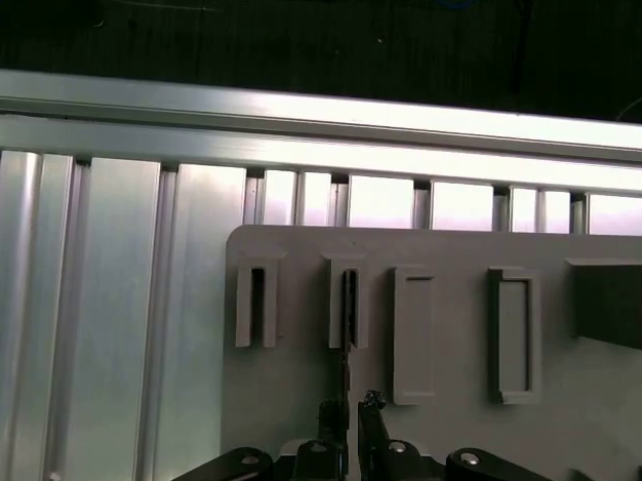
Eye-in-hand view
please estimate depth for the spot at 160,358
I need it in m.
0.181 m
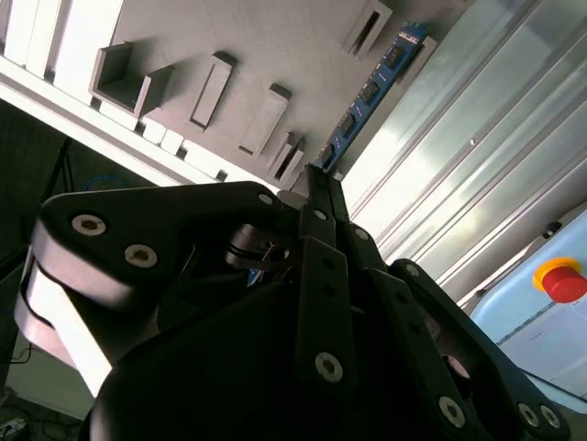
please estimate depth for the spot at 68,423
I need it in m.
2.024 m
